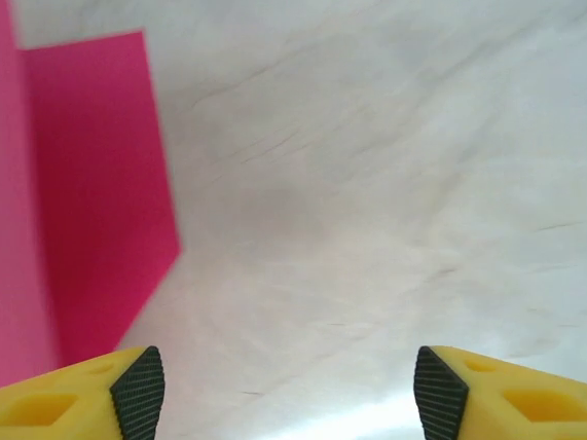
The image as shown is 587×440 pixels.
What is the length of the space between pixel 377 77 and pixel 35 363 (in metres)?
0.184

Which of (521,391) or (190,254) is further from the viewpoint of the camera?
(190,254)

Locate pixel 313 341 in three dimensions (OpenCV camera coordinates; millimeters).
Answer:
(8, 52, 173)

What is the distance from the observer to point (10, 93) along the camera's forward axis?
0.542ft

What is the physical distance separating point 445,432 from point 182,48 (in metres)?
0.164

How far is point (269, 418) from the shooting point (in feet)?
0.568

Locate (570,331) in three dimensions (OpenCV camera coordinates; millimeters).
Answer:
(120, 48, 177)

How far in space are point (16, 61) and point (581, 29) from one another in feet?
0.794

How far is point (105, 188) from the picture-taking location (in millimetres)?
168

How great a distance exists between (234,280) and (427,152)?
3.87 inches

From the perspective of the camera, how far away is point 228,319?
172 mm

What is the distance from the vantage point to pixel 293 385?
0.173 metres

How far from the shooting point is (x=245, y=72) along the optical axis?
0.170m

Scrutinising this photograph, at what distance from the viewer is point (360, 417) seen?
17.4cm

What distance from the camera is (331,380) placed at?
6.84 inches

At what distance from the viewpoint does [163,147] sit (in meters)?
0.169

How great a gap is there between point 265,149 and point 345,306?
7.5 cm

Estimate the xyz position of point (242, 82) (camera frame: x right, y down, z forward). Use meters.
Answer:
(-0.022, -0.058, 0.170)

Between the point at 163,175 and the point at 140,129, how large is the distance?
2.2 cm

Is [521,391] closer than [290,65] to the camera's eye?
Yes
